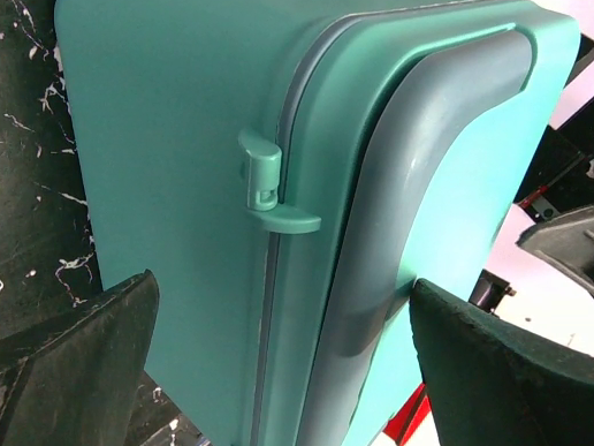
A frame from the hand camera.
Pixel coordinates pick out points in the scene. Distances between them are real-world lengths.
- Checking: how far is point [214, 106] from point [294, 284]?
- 5.2 centimeters.
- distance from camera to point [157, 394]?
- 34.2 centimeters.
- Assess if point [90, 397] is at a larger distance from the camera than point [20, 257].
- Nope.
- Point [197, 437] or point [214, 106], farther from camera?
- Point [197, 437].
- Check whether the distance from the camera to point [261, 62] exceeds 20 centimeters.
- Nope.
